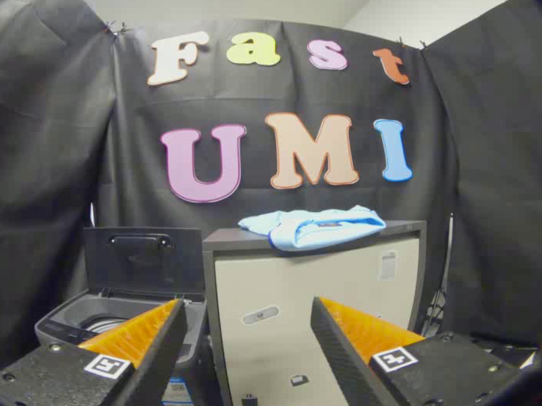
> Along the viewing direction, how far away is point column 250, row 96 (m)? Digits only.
0.863
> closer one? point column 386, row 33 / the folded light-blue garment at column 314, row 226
folded light-blue garment at column 314, row 226
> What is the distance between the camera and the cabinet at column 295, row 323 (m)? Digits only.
0.349
